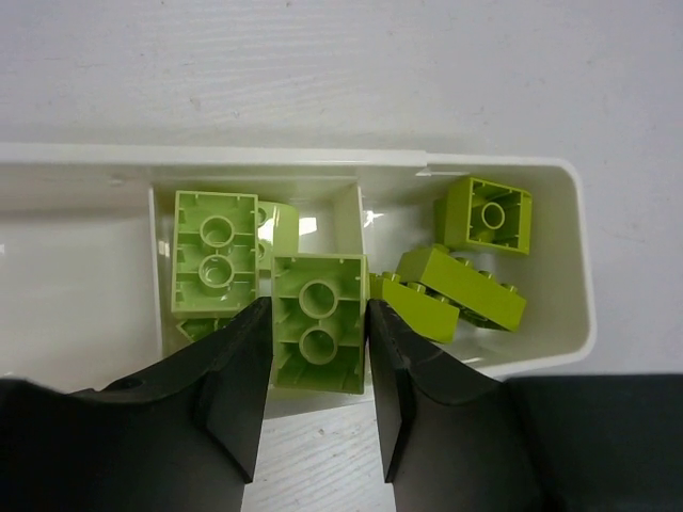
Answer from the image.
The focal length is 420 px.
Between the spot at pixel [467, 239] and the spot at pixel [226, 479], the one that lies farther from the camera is the spot at pixel [467, 239].
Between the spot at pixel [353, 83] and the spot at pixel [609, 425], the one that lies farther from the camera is the spot at pixel [353, 83].
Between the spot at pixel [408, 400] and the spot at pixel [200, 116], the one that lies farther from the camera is the spot at pixel [200, 116].
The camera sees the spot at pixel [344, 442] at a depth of 220 millimeters.
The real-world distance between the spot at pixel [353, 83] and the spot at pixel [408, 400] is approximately 203 millimeters.
